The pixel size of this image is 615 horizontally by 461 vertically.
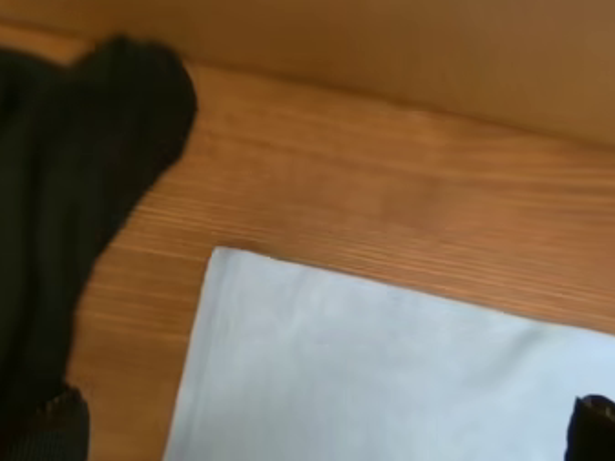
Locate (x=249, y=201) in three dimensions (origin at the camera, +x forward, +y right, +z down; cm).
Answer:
(35.2, -3.4, -1.8)

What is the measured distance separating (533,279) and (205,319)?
189 mm

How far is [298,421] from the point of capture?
0.316 m

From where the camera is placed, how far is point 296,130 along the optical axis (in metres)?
0.367

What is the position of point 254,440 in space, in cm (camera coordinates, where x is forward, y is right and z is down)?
(31.3, -2.7, 10.9)

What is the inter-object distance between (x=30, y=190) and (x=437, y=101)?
24.0 cm

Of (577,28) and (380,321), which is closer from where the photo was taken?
(577,28)

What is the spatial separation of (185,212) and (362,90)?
13.4 centimetres

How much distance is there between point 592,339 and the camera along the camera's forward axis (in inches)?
13.00

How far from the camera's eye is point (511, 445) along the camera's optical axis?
0.313m

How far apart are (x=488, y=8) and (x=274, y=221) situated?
0.536ft

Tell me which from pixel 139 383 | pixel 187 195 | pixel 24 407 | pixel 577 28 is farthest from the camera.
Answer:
pixel 187 195

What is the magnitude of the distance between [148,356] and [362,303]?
12.0cm

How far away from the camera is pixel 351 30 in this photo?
12.36 inches

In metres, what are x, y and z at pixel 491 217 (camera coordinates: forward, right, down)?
(0.352, 0.111, -0.008)

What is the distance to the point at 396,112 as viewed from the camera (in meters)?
0.372

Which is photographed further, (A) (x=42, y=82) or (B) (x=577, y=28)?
(A) (x=42, y=82)

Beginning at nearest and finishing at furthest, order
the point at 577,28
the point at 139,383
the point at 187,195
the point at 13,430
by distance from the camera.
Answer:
the point at 13,430, the point at 577,28, the point at 139,383, the point at 187,195

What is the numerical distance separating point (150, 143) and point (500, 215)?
8.31 inches

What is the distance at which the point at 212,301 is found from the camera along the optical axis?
1.097 feet

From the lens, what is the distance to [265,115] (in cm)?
37.0

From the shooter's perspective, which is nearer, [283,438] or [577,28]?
[577,28]

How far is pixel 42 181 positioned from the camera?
12.67 inches
